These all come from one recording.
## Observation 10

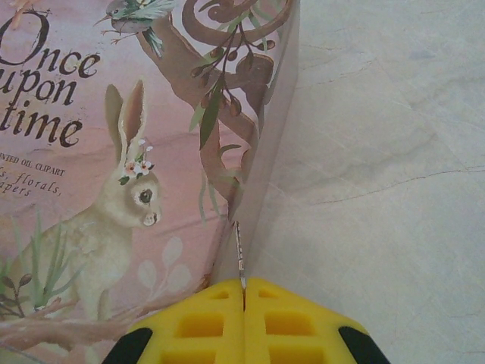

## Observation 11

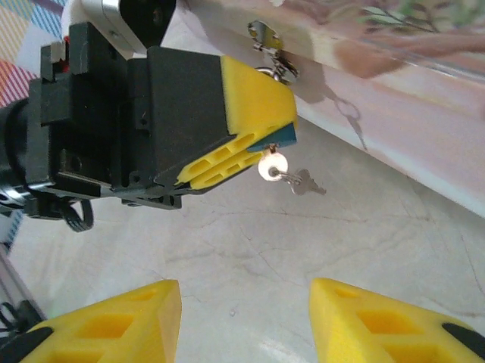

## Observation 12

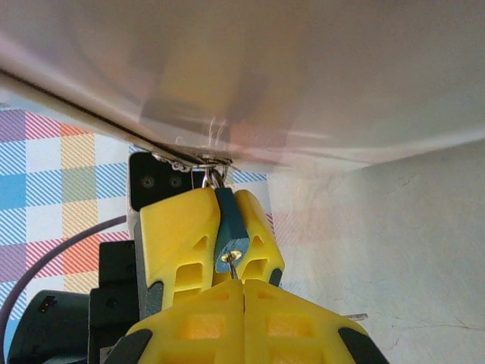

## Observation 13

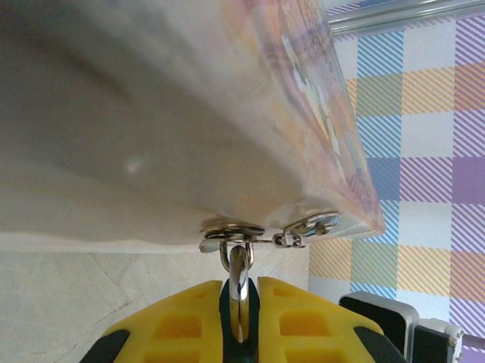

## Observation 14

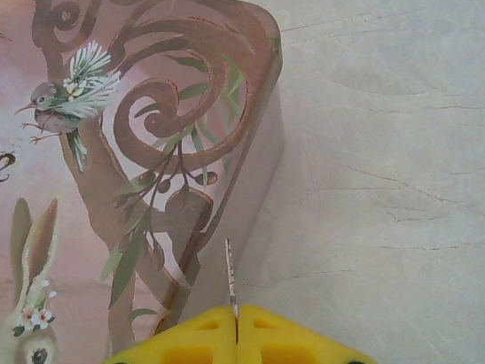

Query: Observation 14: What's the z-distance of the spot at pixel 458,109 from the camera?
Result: 17.8 centimeters
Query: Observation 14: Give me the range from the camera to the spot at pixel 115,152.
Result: 10.4 centimeters
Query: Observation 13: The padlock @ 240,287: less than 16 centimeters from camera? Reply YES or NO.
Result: YES
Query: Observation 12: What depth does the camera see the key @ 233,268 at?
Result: 11.4 centimeters
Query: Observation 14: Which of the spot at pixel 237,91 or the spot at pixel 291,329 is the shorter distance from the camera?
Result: the spot at pixel 291,329
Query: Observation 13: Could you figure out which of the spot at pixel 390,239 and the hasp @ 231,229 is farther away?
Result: the spot at pixel 390,239
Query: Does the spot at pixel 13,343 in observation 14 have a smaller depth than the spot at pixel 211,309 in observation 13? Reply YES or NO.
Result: NO
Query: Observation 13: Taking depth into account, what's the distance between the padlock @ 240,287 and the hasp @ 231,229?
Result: 1.7 centimeters
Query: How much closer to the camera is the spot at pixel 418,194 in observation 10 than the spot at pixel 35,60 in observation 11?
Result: 42.2 centimeters
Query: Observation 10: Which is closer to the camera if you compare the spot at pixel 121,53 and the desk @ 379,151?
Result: the spot at pixel 121,53
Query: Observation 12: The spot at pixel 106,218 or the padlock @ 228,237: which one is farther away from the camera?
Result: the spot at pixel 106,218
